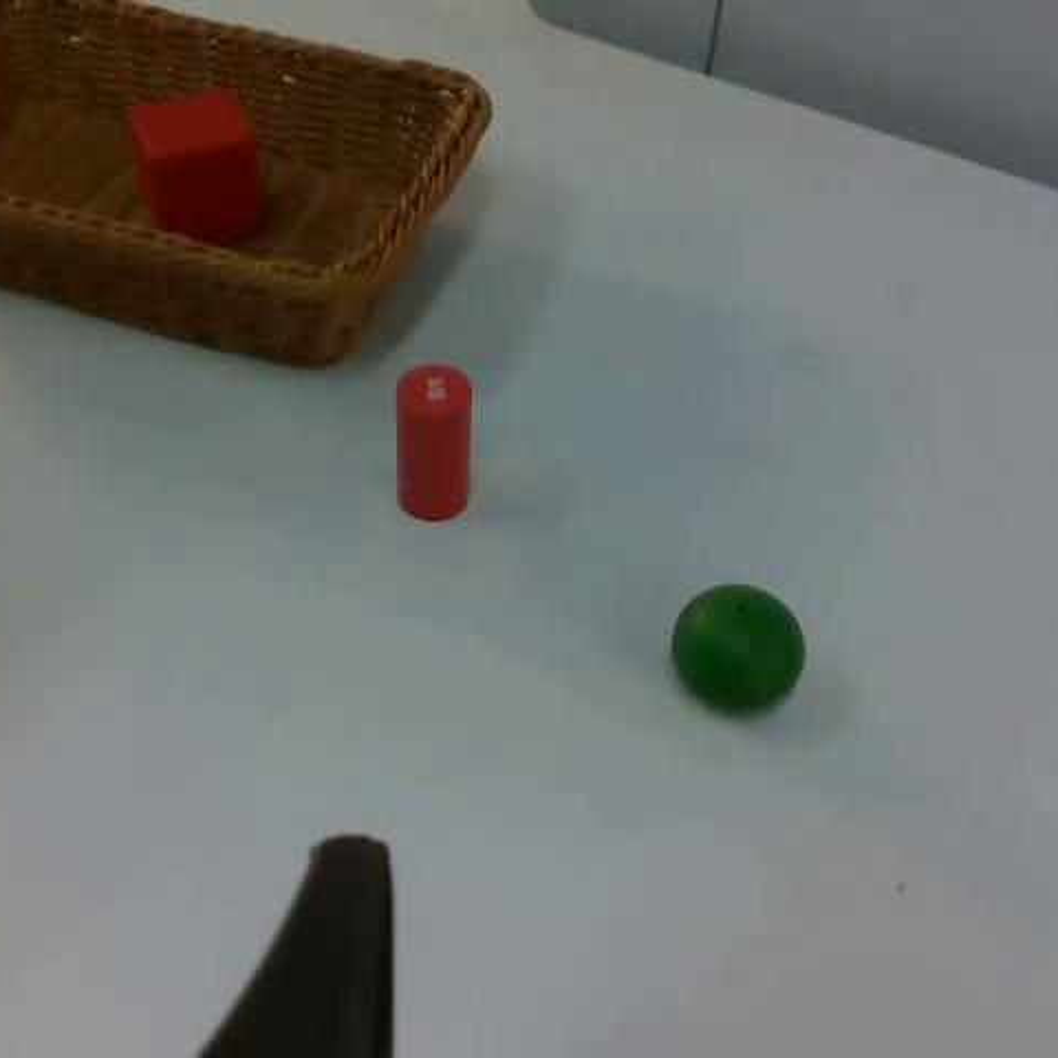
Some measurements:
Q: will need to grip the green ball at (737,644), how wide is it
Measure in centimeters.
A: 4.3 cm
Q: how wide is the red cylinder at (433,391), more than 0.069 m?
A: nope
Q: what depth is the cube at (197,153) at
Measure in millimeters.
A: 597 mm
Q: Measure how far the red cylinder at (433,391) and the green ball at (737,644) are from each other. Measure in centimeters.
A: 14.3 cm
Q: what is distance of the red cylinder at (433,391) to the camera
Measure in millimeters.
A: 500 mm
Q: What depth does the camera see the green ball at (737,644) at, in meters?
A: 0.454 m
